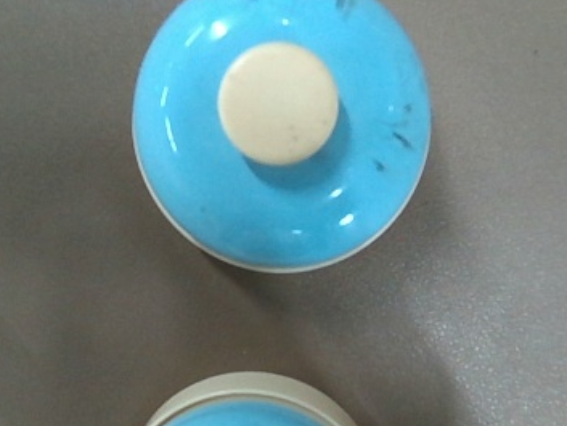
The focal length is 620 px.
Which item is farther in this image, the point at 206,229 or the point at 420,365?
the point at 420,365

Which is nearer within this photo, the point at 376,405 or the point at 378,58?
the point at 378,58

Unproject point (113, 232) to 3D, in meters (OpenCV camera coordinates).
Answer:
(-0.040, 0.005, 0.146)

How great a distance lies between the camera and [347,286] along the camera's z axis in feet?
0.472

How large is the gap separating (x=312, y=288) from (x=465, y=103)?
54 mm

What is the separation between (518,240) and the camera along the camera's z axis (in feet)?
0.466

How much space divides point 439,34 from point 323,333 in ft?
0.238

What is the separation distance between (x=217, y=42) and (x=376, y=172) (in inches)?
1.40

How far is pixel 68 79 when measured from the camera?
14.6 cm

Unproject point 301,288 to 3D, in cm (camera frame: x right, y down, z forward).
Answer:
(0.4, 1.8, 14.4)

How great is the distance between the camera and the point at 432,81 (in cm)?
14.2

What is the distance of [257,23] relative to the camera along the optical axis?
0.109 m

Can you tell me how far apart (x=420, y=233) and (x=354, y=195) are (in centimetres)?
3.7

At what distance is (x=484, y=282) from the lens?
14.2cm

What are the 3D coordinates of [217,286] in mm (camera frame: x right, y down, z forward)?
(-15, 18, 145)

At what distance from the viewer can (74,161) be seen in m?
0.146

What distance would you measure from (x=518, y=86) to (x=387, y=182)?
0.049 meters

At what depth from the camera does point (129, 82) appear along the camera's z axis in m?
0.145

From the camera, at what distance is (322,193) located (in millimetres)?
110

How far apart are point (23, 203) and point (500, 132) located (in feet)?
0.365

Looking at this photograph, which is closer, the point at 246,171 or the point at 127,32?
the point at 246,171
